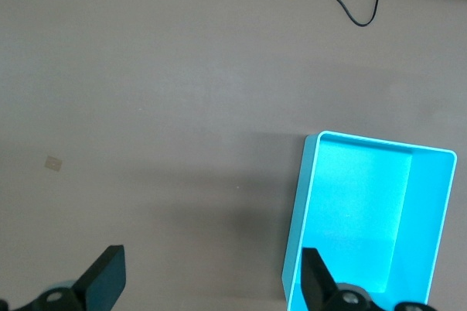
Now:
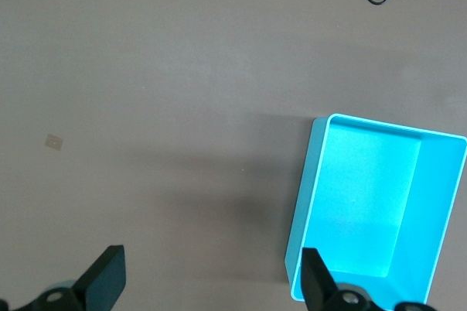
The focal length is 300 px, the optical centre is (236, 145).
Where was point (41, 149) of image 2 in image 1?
[40, 171]
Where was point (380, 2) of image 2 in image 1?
[365, 24]
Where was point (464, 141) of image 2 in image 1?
[452, 155]
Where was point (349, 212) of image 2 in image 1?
[344, 227]
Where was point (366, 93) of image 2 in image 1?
[355, 111]
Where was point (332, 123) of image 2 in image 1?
[323, 140]
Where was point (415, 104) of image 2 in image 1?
[404, 120]
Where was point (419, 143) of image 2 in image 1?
[410, 157]
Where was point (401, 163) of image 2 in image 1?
[393, 177]
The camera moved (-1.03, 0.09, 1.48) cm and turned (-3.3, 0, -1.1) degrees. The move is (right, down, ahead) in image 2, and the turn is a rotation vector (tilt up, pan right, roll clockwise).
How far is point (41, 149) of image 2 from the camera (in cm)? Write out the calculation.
In image 1: (40, 171)
Lens distortion: small
Without the rotation = (40, 171) rotated by (3.3, 0, 1.1) degrees = (40, 150)
Shift in x = 40 - 41 = -1 px, too small to triangulate
Depth ~ 54.6 cm
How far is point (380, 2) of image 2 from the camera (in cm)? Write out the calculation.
In image 1: (365, 24)
Lens distortion: small
Without the rotation = (365, 24) rotated by (3.3, 0, 1.1) degrees = (371, 6)
Shift in x = 371 - 380 = -9 px, too small to triangulate
Depth ~ 54.1 cm
